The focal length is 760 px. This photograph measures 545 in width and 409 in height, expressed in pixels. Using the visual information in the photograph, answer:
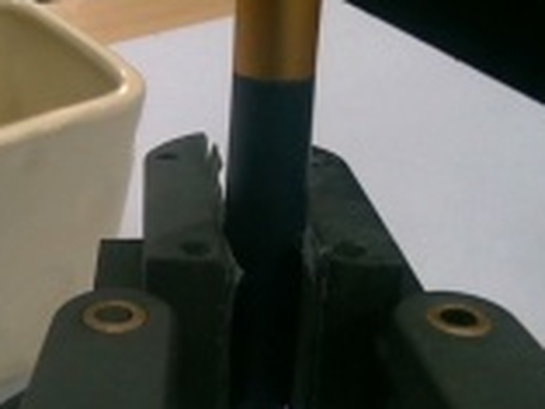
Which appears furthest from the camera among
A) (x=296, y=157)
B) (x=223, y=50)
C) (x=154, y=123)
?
(x=223, y=50)

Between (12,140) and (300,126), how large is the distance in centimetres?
11.9

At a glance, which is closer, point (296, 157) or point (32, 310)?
point (296, 157)

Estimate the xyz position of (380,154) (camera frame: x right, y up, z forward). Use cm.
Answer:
(5.9, 2.9, 44.5)

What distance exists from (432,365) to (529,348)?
0.010 m

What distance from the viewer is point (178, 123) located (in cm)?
41.7

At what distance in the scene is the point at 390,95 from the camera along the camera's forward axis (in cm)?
50.8

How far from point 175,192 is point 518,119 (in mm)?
469

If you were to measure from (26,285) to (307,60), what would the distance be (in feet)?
0.528

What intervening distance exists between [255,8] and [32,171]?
0.424ft

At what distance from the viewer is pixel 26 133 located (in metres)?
0.184

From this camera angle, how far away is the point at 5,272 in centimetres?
20.6

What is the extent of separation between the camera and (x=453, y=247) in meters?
0.390

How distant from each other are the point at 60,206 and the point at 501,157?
333 millimetres

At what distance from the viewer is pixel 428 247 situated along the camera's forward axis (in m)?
0.384

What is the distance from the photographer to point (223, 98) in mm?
451

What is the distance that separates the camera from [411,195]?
0.418 m

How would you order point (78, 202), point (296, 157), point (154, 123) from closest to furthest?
1. point (296, 157)
2. point (78, 202)
3. point (154, 123)

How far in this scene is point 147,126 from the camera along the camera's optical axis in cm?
40.5

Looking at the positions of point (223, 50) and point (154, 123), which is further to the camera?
point (223, 50)

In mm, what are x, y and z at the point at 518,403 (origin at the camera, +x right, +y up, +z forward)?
(20, -17, 66)

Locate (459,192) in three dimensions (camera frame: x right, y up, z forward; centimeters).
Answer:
(10.1, 0.7, 43.3)
